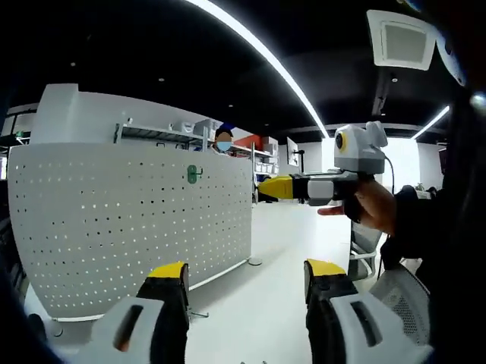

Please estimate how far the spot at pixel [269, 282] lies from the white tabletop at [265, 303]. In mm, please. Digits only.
100

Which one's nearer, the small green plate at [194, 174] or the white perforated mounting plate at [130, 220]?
white perforated mounting plate

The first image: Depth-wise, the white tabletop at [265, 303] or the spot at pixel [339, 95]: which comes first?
white tabletop at [265, 303]

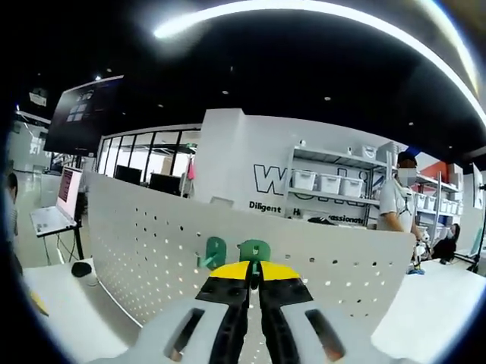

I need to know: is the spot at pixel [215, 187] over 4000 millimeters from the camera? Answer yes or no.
No

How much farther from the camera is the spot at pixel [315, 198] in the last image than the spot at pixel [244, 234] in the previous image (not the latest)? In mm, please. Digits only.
1843

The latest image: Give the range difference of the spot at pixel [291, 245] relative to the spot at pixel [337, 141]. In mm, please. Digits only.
-2294

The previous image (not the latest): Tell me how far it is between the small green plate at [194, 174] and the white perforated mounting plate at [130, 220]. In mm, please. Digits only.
186

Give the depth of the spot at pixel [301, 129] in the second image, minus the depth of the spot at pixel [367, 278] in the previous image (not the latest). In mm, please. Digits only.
1834

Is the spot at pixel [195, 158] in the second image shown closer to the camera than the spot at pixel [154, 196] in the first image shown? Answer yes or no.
No

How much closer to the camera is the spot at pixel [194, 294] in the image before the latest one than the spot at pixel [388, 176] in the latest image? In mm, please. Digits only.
1343

